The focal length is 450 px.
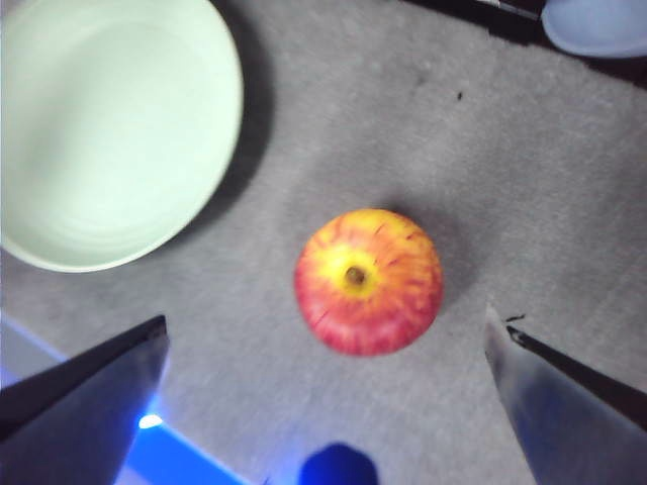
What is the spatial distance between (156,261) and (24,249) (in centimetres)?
8.1

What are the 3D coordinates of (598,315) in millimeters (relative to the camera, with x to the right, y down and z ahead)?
(140, 39, 241)

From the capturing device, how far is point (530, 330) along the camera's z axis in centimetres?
24.7

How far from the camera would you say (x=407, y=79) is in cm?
27.7

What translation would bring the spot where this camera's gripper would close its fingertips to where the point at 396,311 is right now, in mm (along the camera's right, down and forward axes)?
(29, 5, 65)

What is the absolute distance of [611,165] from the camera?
9.77 inches

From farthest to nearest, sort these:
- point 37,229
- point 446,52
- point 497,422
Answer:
1. point 37,229
2. point 446,52
3. point 497,422

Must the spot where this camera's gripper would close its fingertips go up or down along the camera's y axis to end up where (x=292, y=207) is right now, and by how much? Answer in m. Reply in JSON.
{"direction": "up", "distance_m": 0.047}

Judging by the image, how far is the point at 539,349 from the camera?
11.1 cm

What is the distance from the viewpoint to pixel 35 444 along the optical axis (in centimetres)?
7.6

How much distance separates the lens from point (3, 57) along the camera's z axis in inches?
12.24

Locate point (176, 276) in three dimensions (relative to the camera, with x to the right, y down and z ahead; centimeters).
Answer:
(-9.9, 2.3, 29.2)

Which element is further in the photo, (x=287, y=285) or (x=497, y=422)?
(x=287, y=285)

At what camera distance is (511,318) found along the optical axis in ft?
0.819

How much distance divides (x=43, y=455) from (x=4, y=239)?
0.267 metres

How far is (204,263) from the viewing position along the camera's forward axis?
289 mm

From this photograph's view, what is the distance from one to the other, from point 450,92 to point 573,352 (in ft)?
0.525

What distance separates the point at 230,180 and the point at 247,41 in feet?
0.307

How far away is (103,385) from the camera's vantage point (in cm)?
9.5

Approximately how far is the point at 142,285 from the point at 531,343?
250mm

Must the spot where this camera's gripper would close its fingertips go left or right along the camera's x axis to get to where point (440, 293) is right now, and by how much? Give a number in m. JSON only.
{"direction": "right", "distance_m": 0.051}

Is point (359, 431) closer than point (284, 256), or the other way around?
point (359, 431)

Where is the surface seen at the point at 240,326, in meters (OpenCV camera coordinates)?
(-0.056, 0.053, 0.280)

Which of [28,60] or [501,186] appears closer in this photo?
[501,186]

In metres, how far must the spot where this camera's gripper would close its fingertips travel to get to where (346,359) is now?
0.139

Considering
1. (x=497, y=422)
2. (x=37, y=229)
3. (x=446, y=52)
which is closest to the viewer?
(x=497, y=422)

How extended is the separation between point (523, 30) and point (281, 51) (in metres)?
0.145
